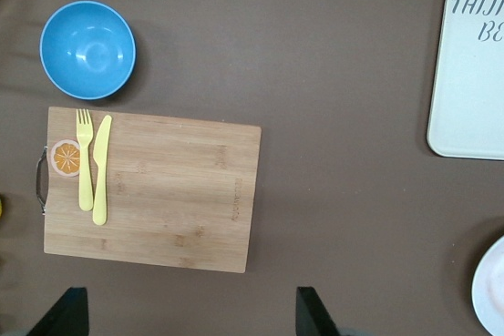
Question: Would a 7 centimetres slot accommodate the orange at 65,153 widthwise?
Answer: Yes.

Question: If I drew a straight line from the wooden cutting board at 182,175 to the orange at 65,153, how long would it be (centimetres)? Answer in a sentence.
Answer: Measured in 3D, the distance from the wooden cutting board at 182,175 to the orange at 65,153 is 18.6 centimetres.

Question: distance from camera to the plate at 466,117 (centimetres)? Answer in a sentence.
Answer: The depth at the plate at 466,117 is 54.8 centimetres.

